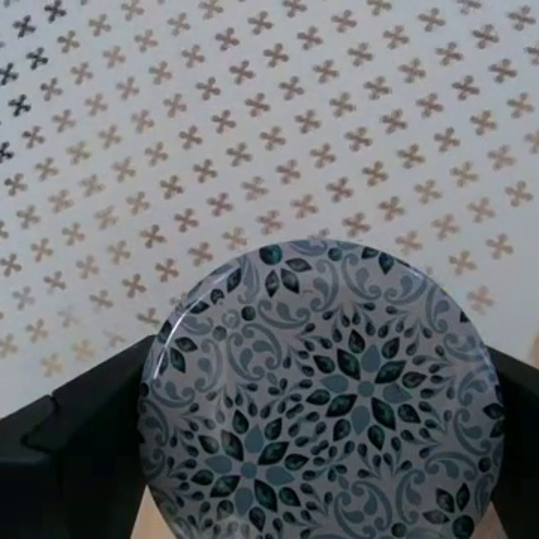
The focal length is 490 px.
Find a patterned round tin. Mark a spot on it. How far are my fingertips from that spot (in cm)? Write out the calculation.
Where the fingertips would meet: pixel (308, 359), depth ≈ 11.0 cm
Patterned round tin: pixel (321, 406), depth ≈ 8.0 cm
Forward = object depth - fingertip depth = 8.0 - 11.0 = -3.0 cm
Right of the fingertips ≈ -0.1 cm
Down from the fingertips ≈ 0.3 cm
Total distance = sqrt(forward^2 + right^2 + down^2) = sqrt((-3.0)^2 + (-0.1)^2 + 0.3^2) = 3.0 cm
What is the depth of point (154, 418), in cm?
8.0
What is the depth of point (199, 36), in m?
0.145
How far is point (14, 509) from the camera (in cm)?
5.2
